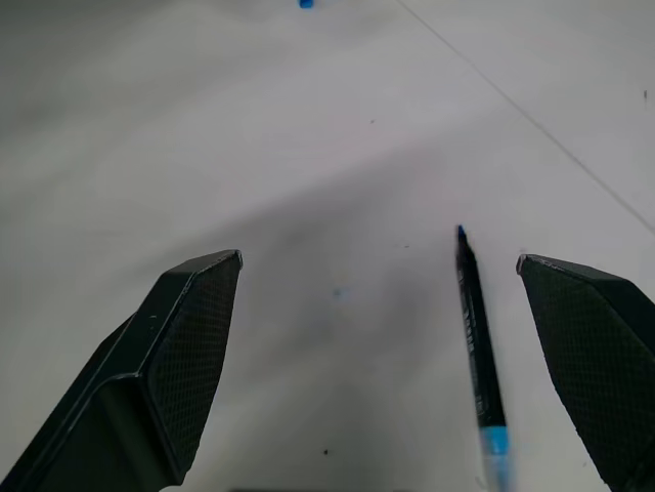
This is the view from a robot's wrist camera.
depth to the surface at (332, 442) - 16.3 cm
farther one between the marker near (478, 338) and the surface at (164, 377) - the marker near (478, 338)
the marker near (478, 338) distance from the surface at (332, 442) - 8.8 cm
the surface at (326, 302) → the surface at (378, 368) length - 3.9 cm
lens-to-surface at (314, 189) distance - 23.8 cm
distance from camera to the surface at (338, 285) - 20.5 cm
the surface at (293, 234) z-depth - 21.8 cm
